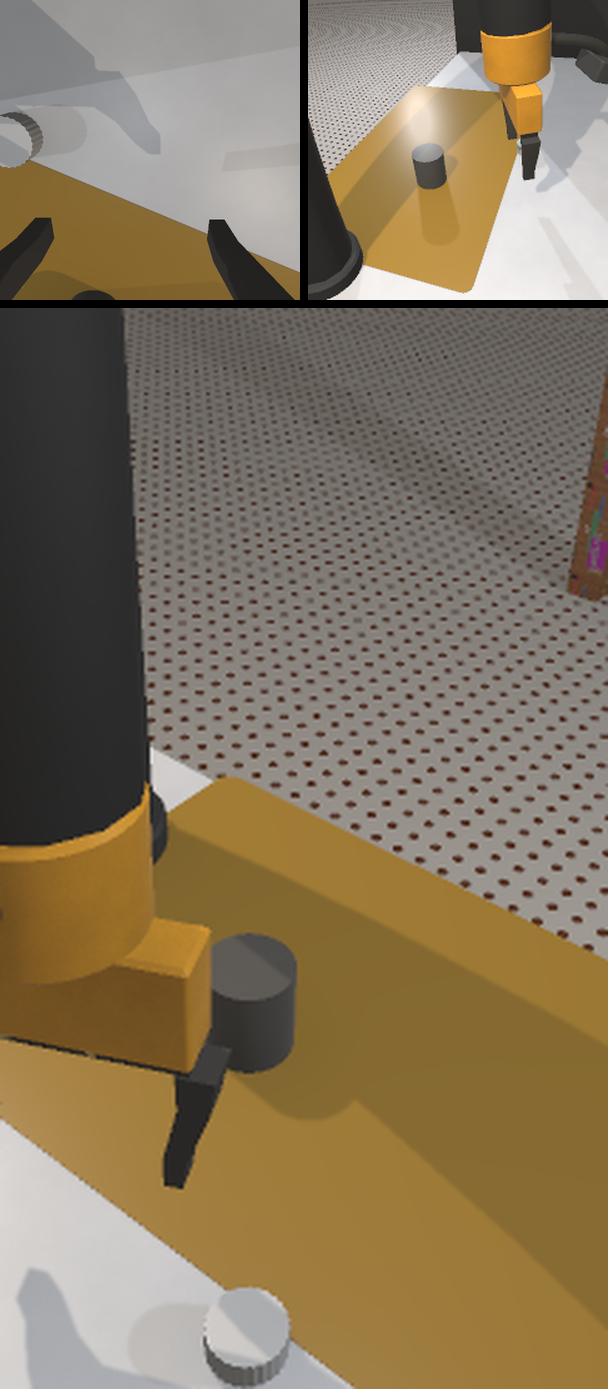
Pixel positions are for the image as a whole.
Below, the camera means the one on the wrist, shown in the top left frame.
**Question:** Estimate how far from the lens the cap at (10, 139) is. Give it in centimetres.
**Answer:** 15.7cm.

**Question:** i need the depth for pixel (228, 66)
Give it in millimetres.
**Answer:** It's roughly 157mm from the lens.

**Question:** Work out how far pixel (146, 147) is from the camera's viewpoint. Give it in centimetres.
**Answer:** Its depth is about 17.4cm.

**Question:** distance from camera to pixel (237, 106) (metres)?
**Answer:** That's 0.164m.

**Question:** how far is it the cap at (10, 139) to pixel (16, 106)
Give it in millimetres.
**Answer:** Close to 25mm.

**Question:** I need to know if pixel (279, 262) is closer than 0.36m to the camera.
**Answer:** yes

